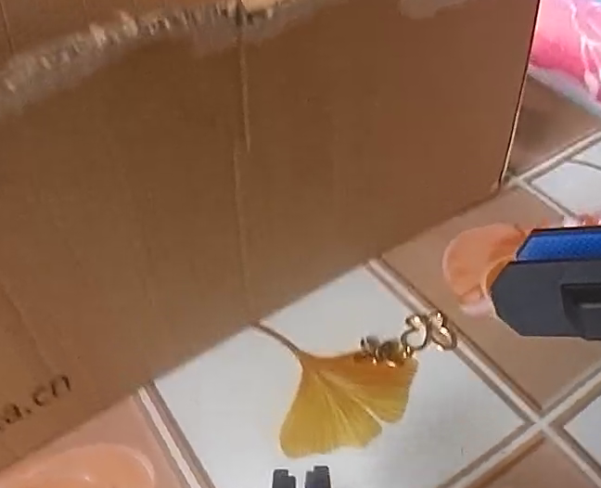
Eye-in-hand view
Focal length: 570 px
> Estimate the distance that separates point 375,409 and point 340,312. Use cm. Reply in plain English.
~4.1 cm
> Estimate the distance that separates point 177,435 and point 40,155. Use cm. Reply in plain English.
~9.1 cm
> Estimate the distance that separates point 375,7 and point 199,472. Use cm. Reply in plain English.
~13.7 cm
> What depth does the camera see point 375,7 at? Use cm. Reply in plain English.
Its depth is about 14.7 cm.
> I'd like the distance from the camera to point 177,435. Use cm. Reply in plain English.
It's roughly 15.7 cm from the lens.
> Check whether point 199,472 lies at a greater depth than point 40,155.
Yes
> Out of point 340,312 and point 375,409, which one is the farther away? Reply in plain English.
Point 340,312, it's more distant.
